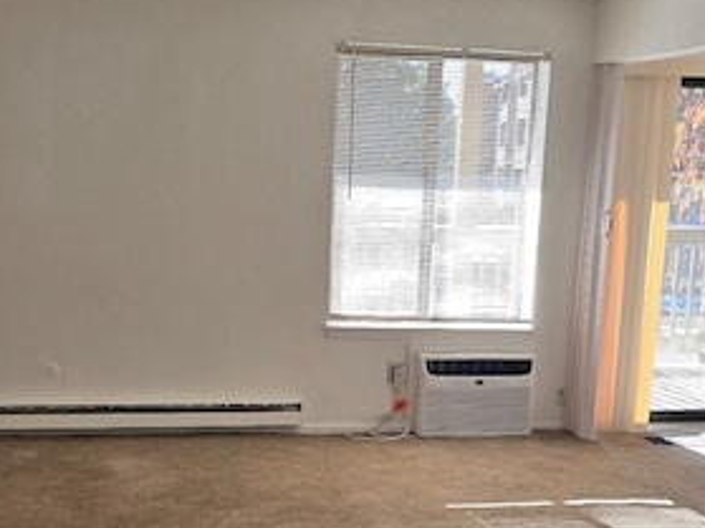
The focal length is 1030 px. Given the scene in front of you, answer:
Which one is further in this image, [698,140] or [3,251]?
[698,140]

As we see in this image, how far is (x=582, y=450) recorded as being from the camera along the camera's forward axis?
5.58 metres

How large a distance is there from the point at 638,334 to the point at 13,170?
3.58m

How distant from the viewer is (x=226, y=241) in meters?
5.54

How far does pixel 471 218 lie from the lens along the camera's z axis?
19.1 feet

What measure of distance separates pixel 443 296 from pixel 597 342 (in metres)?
0.90

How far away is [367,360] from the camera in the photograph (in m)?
5.75

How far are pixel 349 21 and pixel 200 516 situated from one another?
2.76 metres

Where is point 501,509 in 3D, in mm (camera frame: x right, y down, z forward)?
(671, 1105, 4549)

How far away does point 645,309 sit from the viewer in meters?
5.99

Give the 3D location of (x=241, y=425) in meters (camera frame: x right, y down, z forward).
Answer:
(-0.61, 0.89, 5.58)

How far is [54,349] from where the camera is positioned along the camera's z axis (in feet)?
17.7

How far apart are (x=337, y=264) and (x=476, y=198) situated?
0.86 metres

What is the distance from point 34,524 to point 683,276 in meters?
4.53

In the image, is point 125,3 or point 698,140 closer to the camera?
point 125,3

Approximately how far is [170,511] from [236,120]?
217 centimetres

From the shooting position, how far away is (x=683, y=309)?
22.9 feet

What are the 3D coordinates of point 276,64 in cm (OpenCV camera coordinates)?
(-40, -104, 553)

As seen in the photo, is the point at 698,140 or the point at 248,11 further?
the point at 698,140

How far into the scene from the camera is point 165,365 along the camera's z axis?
18.1 feet

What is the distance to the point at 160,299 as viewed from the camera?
5.49 meters
